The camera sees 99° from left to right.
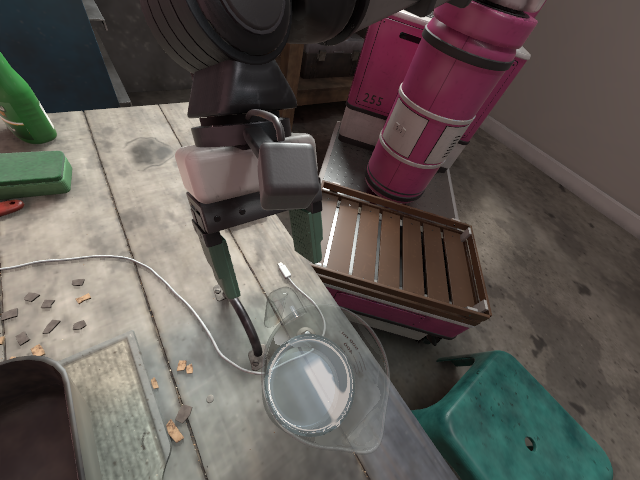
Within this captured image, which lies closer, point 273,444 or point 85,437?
point 85,437

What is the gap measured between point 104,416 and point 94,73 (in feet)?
2.720

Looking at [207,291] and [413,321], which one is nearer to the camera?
[207,291]

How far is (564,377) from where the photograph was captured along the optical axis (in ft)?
3.180

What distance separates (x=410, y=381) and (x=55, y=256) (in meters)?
0.900

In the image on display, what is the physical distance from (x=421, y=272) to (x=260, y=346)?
0.579m

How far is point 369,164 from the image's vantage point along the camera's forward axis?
37.41 inches

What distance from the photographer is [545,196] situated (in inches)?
67.78

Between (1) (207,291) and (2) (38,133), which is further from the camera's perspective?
(2) (38,133)

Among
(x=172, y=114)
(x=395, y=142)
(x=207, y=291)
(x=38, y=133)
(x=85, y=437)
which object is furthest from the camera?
(x=395, y=142)

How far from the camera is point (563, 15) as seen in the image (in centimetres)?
160.8

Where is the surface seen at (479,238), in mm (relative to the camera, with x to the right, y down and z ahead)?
(784, -7, 1334)

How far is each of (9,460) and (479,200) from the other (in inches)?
70.75

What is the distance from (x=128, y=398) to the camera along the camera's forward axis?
10.91 inches

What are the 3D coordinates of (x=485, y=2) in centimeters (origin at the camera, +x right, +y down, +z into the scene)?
(34.1, -48.9, 55.9)

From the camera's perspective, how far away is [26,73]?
0.634m

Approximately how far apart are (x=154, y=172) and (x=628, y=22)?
7.779 feet

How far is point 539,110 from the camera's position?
1.840 m

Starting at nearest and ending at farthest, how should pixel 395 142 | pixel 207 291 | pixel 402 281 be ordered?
pixel 207 291, pixel 402 281, pixel 395 142

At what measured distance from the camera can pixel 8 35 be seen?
0.579 m

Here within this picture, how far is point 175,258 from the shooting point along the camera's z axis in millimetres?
386

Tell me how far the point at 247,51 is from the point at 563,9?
2.415 meters

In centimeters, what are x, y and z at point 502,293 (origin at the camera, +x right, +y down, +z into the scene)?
(77.2, 22.6, 114.8)
